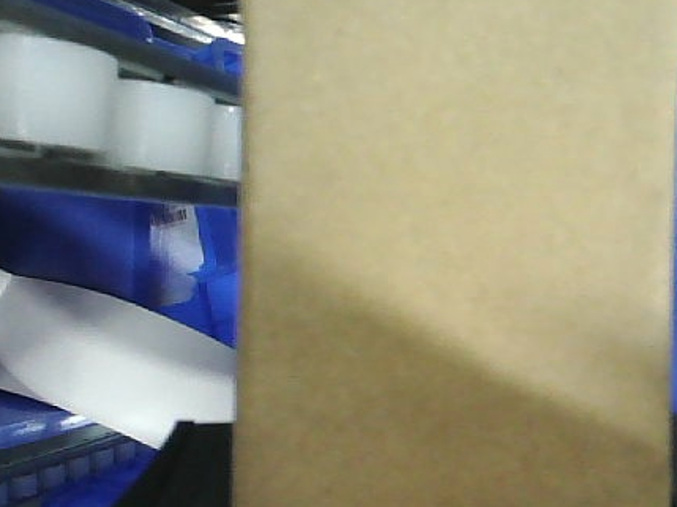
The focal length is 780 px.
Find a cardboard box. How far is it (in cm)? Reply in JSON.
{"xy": [455, 255], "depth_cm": 8.0}
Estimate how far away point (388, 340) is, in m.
0.081
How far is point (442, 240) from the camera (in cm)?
8.0
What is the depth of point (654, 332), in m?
0.083
